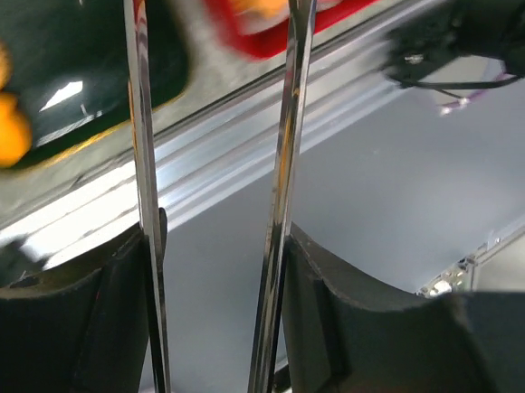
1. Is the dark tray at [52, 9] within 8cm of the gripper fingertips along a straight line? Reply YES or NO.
NO
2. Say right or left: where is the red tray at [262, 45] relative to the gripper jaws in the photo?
right
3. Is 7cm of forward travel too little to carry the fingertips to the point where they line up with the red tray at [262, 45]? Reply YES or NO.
YES
